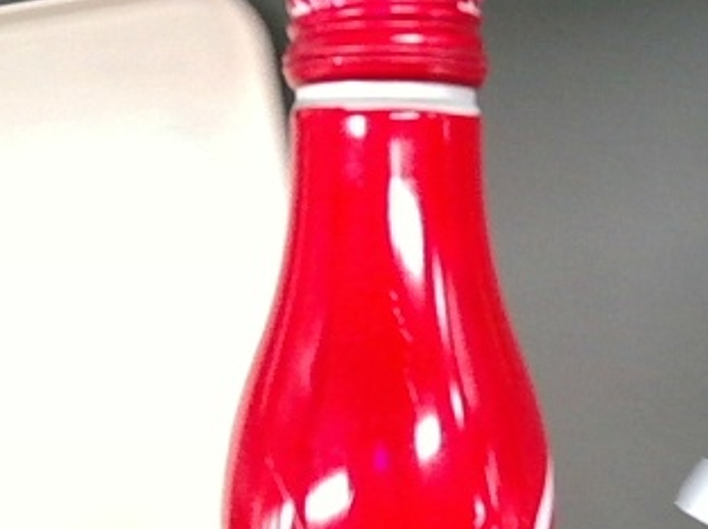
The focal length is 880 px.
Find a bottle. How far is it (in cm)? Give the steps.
Location: (390, 478)
Endpoints: (238, 413), (539, 413)
Apparent span = 539 − 238 = 301 px
Physical span ≈ 4.2 cm
Distance = focal length × physical span / apparent span = 880 × 4.2 / 301 = 12.3 cm
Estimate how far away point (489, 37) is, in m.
0.375
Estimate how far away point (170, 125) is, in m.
0.379
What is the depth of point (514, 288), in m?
0.398
